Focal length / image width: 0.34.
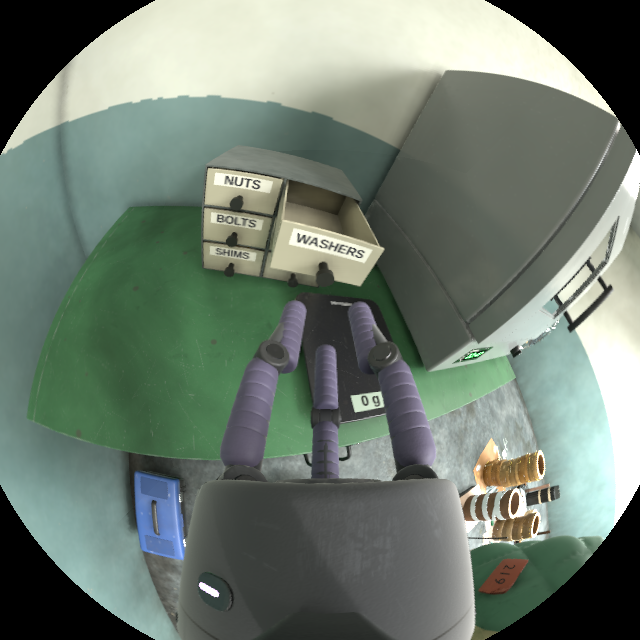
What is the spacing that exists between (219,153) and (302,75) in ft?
0.86

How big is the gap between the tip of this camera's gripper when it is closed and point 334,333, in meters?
0.21

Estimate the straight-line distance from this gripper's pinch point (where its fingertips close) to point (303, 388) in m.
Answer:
0.18

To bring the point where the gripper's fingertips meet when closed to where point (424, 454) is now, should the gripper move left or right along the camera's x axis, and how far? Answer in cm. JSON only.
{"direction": "right", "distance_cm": 2.6}

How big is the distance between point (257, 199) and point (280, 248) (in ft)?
0.41

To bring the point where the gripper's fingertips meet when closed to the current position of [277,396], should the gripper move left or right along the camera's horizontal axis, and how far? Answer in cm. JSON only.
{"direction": "left", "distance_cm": 5.9}

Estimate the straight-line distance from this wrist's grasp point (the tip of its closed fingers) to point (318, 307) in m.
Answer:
0.23

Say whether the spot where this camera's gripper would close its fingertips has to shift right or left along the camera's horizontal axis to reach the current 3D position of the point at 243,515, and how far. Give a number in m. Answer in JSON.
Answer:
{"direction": "left", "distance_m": 0.018}

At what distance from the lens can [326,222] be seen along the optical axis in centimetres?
31.5

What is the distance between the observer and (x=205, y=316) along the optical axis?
0.962ft

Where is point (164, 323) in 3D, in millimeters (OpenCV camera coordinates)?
(-227, 5, 260)

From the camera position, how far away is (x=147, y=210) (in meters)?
0.39

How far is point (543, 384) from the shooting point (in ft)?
5.78

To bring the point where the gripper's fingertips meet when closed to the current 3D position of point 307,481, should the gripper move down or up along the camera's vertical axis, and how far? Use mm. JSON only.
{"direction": "down", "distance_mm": 32}

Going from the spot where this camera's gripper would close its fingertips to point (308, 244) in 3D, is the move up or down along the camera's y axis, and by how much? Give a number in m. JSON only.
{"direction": "up", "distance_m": 0.080}

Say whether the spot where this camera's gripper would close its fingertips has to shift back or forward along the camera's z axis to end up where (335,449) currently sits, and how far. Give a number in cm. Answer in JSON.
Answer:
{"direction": "back", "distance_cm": 3.4}

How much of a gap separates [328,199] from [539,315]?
444 millimetres

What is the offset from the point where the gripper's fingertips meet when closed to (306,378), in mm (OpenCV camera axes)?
(-23, 71, 165)

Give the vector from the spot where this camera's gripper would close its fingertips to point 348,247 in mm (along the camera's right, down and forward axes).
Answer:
(23, -80, 70)

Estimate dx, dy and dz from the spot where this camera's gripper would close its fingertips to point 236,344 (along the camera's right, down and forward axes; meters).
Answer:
(-0.121, 0.024, 0.157)
